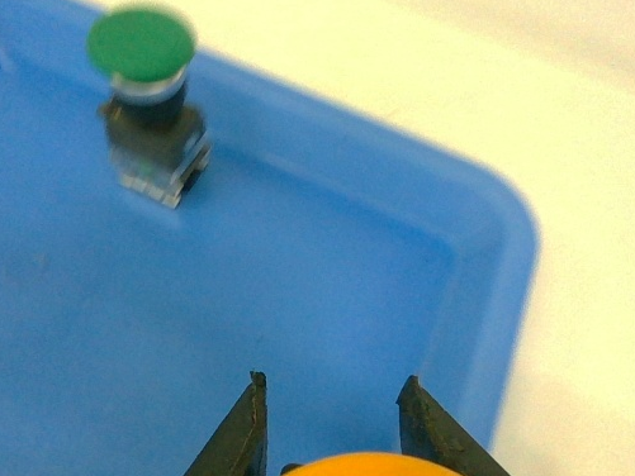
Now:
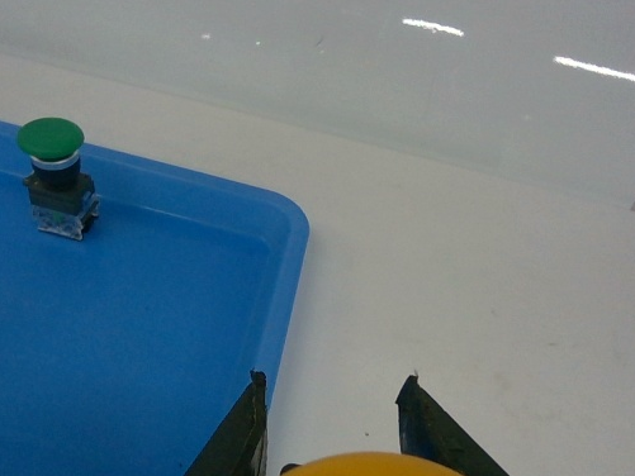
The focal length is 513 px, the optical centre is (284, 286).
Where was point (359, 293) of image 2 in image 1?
[595, 355]
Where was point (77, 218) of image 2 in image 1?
[174, 174]
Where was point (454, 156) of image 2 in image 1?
out of view
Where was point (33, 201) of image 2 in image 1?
[112, 141]
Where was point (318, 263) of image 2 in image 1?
[531, 291]
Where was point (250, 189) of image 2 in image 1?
[446, 155]
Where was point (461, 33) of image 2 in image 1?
out of view
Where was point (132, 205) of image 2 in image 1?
[257, 155]
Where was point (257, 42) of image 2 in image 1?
out of view
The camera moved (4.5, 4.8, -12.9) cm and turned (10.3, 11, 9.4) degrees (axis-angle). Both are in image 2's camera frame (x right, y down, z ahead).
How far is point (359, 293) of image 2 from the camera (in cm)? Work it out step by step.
In image 1: (595, 355)
Lens distortion: small
Without the rotation = (595, 355) rotated by (-10.3, -11, -9.4) degrees = (494, 399)
Parallax in x = 494 - 359 = 135 px
Pixels from centre = 494 - 284 = 210 px
Depth = (focal length * move right - pixels from centre * move ahead) / parallax = (513 * 4.5 - 210 * (-12.9)) / 135 = (2308.5 - (-2709)) / 135 = 5017.5 / 135 = 37.2 cm
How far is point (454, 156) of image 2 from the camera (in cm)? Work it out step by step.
In image 1: out of view, so can't triangulate
Estimated depth ~ 52.5 cm
